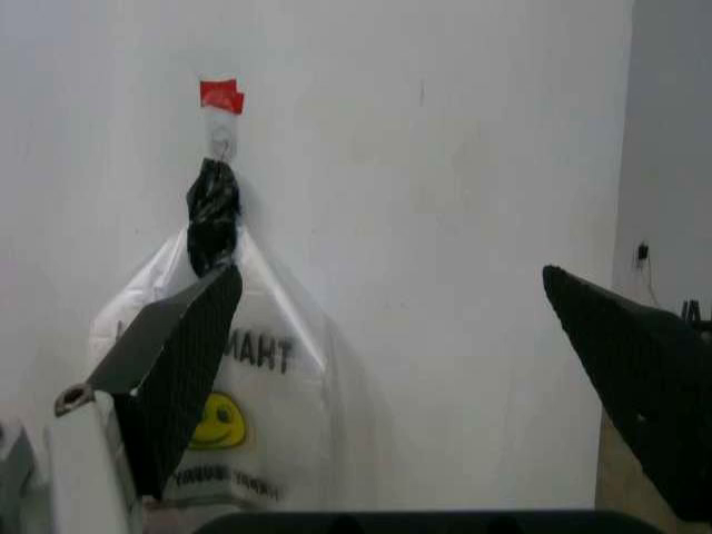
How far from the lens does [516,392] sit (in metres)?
0.473

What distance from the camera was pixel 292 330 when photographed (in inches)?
17.62

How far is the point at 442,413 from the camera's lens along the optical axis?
48.2cm

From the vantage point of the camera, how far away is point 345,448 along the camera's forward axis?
0.495 metres

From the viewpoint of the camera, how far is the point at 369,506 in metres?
0.499

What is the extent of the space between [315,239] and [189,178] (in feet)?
0.598

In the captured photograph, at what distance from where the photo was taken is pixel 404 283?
472 millimetres

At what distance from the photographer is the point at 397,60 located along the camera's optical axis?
0.450 meters

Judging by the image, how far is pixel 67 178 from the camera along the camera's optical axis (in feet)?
1.637

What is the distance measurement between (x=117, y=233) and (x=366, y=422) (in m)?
0.399

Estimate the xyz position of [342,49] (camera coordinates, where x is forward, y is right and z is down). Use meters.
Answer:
(0.455, -0.013, -0.210)

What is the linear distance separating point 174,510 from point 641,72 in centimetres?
72.8

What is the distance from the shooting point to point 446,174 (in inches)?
18.00

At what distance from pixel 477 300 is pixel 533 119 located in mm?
183

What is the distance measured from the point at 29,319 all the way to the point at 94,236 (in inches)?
5.62

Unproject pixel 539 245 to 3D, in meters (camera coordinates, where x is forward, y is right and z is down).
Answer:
(0.456, 0.238, -0.024)

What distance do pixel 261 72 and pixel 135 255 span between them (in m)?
0.259

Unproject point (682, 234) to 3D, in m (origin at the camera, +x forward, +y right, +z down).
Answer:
(0.453, 0.422, -0.035)
